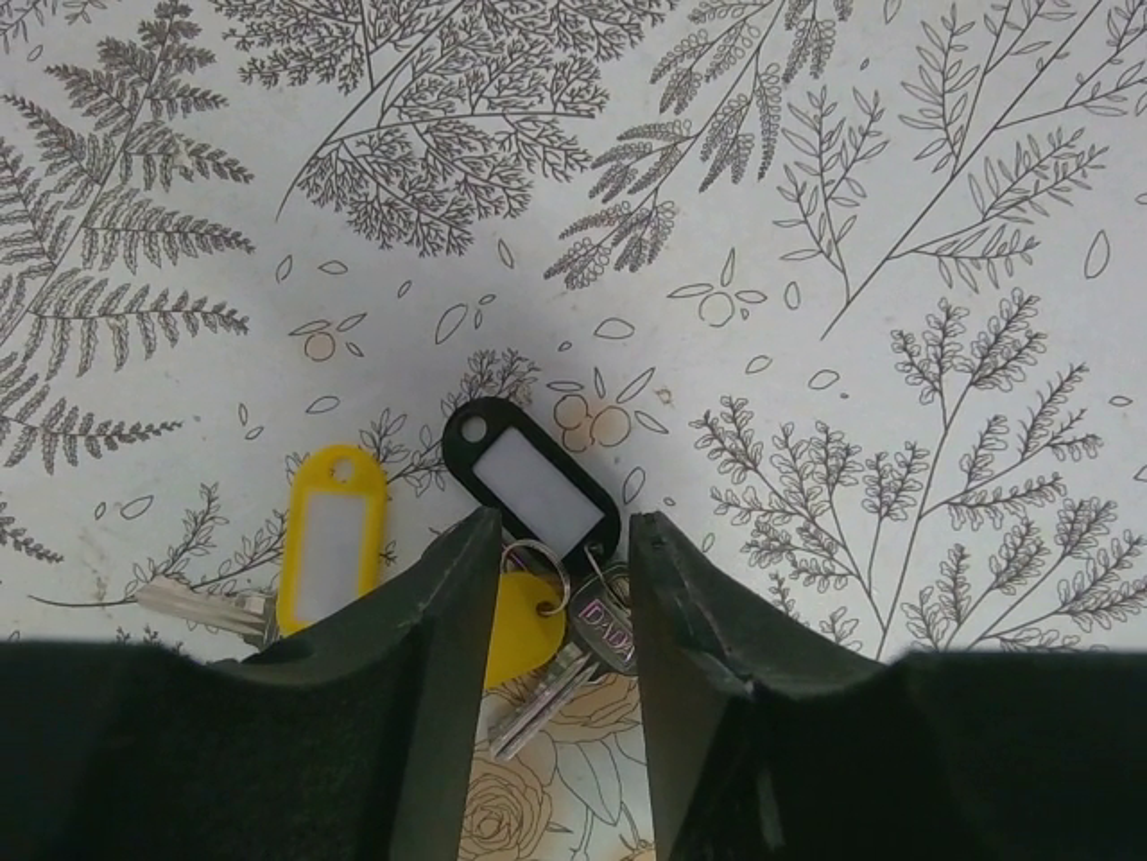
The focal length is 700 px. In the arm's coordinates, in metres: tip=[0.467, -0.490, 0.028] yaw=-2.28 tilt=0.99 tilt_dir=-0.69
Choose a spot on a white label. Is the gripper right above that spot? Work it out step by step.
White label: at (529, 476)
Spot straight below the gripper: (562, 526)
Error right in the image ≈ -0.008 m
Error up in the image ≈ 0.012 m
Image right, in the arm's axes = (cos(yaw), sin(yaw)) = (cos(-2.28), sin(-2.28)) = (-0.651, -0.759)
Image up, in the arm's axes = (-sin(yaw), cos(yaw)) = (0.759, -0.651)
Move = error right × image right + error up × image up = -0.008 × (-0.651, -0.759) + 0.012 × (0.759, -0.651) = (0.014, -0.002) m
New position = tip + move = (0.467, -0.490) + (0.014, -0.002) = (0.481, -0.492) m
Distance to move = √(0.014² + (-0.002)²) = 0.014 m
Lined up (within 0.02 m)? 0.014 < 0.02, so yes
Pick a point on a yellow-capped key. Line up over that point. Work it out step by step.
Yellow-capped key: at (508, 625)
Spot straight below the gripper: (562, 526)
Error right in the image ≈ -0.012 m
Error up in the image ≈ -0.021 m
Image right, in the arm's axes = (cos(yaw), sin(yaw)) = (cos(-2.28), sin(-2.28)) = (-0.651, -0.759)
Image up, in the arm's axes = (-sin(yaw), cos(yaw)) = (0.759, -0.651)
Move = error right × image right + error up × image up = -0.012 × (-0.651, -0.759) + (-0.021) × (0.759, -0.651) = (-0.008, 0.023) m
New position = tip + move = (0.467, -0.490) + (-0.008, 0.023) = (0.459, -0.467) m
Distance to move = √((-0.008)² + 0.023²) = 0.024 m
Already lined up (within 0.02 m)? 0.024 ≥ 0.02, so no
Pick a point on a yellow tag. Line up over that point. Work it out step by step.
Yellow tag: at (330, 539)
Spot straight below the gripper: (562, 526)
Error right in the image ≈ -0.054 m
Error up in the image ≈ -0.003 m
Image right, in the arm's axes = (cos(yaw), sin(yaw)) = (cos(-2.28), sin(-2.28)) = (-0.651, -0.759)
Image up, in the arm's axes = (-sin(yaw), cos(yaw)) = (0.759, -0.651)
Move = error right × image right + error up × image up = -0.054 × (-0.651, -0.759) + (-0.003) × (0.759, -0.651) = (0.033, 0.043) m
New position = tip + move = (0.467, -0.490) + (0.033, 0.043) = (0.500, -0.447) m
Distance to move = √(0.033² + 0.043²) = 0.054 m
Already lined up (within 0.02 m)? 0.054 ≥ 0.02, so no
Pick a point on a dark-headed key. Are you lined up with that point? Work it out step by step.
Dark-headed key: at (610, 628)
Spot straight below the gripper: (562, 526)
Error right in the image ≈ 0.010 m
Error up in the image ≈ -0.023 m
Image right, in the arm's axes = (cos(yaw), sin(yaw)) = (cos(-2.28), sin(-2.28)) = (-0.651, -0.759)
Image up, in the arm's axes = (-sin(yaw), cos(yaw)) = (0.759, -0.651)
Move = error right × image right + error up × image up = 0.010 × (-0.651, -0.759) + (-0.023) × (0.759, -0.651) = (-0.024, 0.007) m
New position = tip + move = (0.467, -0.490) + (-0.024, 0.007) = (0.443, -0.483) m
Distance to move = √((-0.024)² + 0.007²) = 0.025 m
Lined up (within 0.02 m)? 0.025 ≥ 0.02, so no
